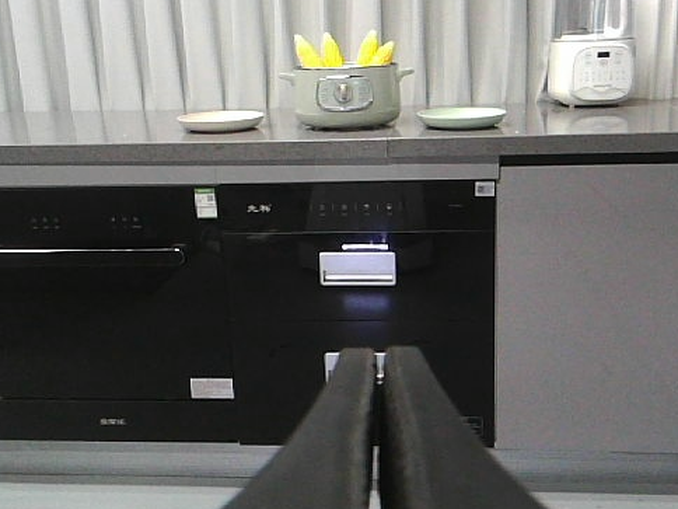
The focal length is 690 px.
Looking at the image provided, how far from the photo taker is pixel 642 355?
1477 mm

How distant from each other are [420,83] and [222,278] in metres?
0.84

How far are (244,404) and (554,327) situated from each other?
0.72 meters

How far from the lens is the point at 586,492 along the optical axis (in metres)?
1.57

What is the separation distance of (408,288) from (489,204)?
25.3cm

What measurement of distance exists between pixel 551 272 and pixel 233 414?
792 mm

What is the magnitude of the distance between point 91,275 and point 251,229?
0.38 meters

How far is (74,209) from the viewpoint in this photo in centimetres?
153.8

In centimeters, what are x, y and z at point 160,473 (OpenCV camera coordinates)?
(-42.3, 52.1, 172.5)

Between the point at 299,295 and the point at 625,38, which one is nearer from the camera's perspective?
the point at 299,295

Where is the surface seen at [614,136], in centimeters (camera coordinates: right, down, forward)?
(54.0, -23.1, 133.3)

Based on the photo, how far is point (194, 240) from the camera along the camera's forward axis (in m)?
1.52

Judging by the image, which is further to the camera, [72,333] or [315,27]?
[315,27]

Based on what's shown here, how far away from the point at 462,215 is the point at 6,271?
1.01 meters

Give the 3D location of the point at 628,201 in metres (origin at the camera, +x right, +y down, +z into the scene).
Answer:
(0.584, -0.107, 1.375)

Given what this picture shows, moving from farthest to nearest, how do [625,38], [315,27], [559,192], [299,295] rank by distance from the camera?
1. [315,27]
2. [625,38]
3. [299,295]
4. [559,192]

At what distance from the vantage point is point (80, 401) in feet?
5.53

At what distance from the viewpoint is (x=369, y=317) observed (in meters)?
1.53

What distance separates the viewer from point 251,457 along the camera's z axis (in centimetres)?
168.4

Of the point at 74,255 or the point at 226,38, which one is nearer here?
the point at 74,255

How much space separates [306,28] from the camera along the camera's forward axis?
6.463 ft

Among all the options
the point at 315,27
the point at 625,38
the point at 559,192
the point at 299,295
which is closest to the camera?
the point at 559,192

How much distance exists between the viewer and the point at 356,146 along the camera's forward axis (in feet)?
4.61
